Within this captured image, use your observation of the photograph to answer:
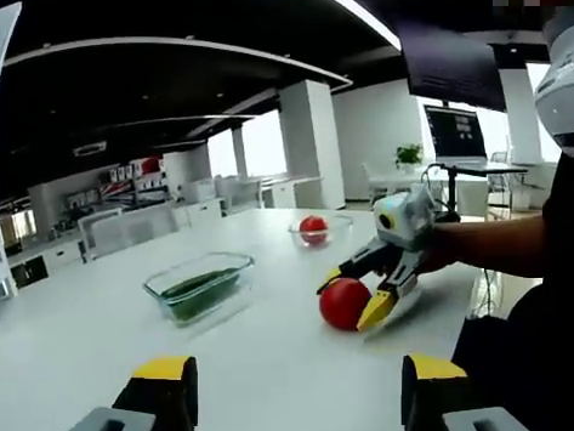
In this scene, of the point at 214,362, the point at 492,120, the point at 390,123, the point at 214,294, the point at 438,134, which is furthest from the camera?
the point at 390,123

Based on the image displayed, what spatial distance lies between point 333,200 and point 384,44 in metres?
2.939

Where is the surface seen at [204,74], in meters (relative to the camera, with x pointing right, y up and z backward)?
(-1.346, 2.295, -3.575)

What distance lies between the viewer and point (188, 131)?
602.1cm

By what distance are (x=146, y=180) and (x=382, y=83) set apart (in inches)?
224.52

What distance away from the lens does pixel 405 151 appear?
2.737 meters

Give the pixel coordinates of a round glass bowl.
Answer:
(319, 236)

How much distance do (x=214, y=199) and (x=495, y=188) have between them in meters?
3.533

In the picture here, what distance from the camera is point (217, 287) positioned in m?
0.385

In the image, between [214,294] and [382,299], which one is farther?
[214,294]

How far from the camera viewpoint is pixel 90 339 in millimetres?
307

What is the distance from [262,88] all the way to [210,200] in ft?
9.690

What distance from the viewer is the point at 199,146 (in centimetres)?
629.4

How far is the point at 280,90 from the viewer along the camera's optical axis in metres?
4.562

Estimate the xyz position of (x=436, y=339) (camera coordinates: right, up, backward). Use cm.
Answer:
(17.6, -14.3, -24.0)

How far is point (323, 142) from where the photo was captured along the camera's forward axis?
447.7 cm

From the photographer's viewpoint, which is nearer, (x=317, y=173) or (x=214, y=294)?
(x=214, y=294)

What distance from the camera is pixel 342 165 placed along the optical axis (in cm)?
523.6
